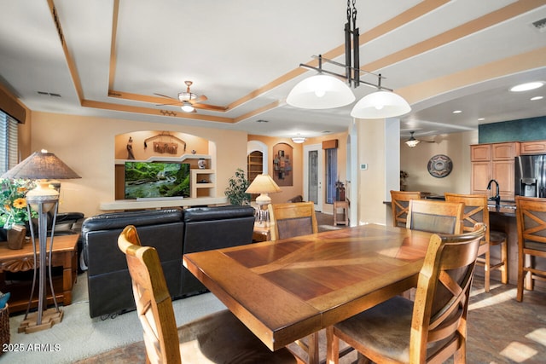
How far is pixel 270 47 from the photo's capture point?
2830 millimetres

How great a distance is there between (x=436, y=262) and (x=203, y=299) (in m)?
2.22

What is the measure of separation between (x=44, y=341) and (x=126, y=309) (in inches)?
20.8

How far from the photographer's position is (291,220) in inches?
78.8

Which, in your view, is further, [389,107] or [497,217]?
[497,217]

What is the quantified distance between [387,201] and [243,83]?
109 inches

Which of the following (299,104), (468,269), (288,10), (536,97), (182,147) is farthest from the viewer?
(182,147)

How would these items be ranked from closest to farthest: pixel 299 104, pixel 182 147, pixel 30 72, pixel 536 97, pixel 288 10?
pixel 299 104 < pixel 288 10 < pixel 30 72 < pixel 536 97 < pixel 182 147

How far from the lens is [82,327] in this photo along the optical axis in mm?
2051

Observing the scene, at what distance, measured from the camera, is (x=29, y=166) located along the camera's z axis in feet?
6.85

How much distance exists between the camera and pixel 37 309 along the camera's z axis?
225 cm

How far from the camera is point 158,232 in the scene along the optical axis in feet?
7.16

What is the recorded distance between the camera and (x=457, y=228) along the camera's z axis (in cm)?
192

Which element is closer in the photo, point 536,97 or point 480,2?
point 480,2

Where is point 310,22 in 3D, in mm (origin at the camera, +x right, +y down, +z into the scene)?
(331, -1422, 2369)

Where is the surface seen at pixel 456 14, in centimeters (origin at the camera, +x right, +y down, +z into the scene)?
(142, -130, 205)

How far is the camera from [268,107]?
187 inches

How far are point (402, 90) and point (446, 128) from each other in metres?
3.73

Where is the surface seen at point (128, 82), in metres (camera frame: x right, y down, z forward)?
(-2.11, -1.46, 3.88)

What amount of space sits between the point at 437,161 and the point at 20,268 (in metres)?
8.72

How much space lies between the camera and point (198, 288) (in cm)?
256

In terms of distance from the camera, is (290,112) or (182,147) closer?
(290,112)

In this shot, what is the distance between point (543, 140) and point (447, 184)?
2.35 metres
